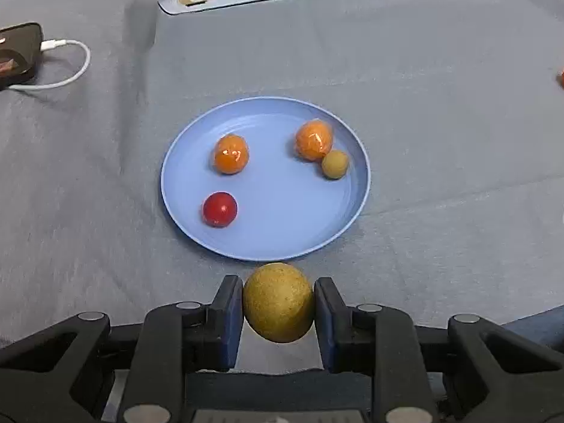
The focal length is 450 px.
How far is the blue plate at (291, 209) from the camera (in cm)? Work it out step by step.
Physical span ≈ 20.2 cm
Edges: (160, 179), (369, 179)
Apparent span = 369 − 160 = 209 px
Distance = focal length × physical span ÷ apparent span = 450 × 20.2 ÷ 209 = 43.5 cm
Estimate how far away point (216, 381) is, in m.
0.329
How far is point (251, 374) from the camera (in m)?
0.334
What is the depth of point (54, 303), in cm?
27.5
